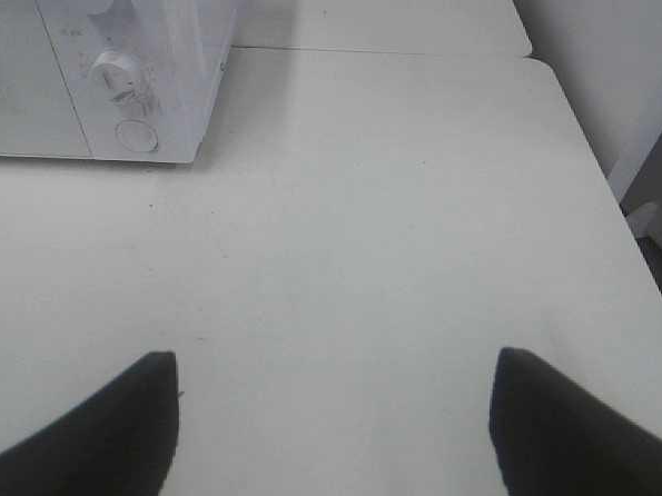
Looking at this frame, how far are the fingertips from the microwave near (169, 99)?
A: 0.406 m B: 0.645 m
A: 0.406 m
